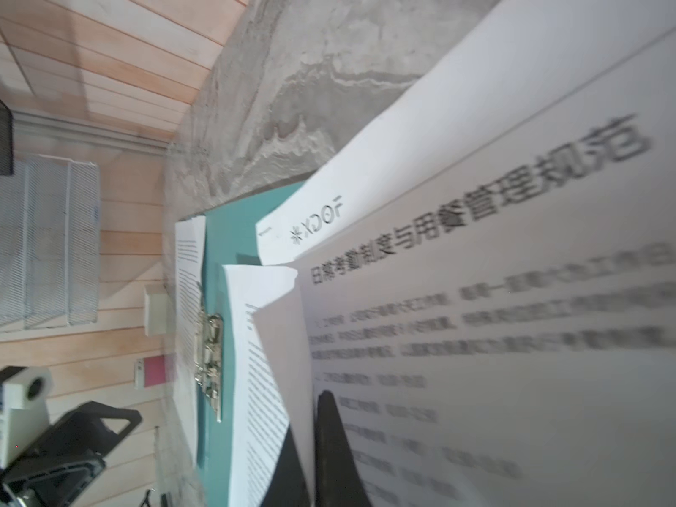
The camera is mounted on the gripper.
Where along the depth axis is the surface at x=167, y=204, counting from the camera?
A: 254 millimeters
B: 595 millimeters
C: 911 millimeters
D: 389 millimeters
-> B
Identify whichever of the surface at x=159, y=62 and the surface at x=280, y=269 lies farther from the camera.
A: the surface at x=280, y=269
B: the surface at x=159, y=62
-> B
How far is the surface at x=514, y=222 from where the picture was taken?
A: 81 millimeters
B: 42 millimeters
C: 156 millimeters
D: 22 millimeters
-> A
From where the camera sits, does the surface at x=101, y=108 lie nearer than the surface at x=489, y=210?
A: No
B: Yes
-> A
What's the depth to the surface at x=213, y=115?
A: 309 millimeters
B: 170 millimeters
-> A
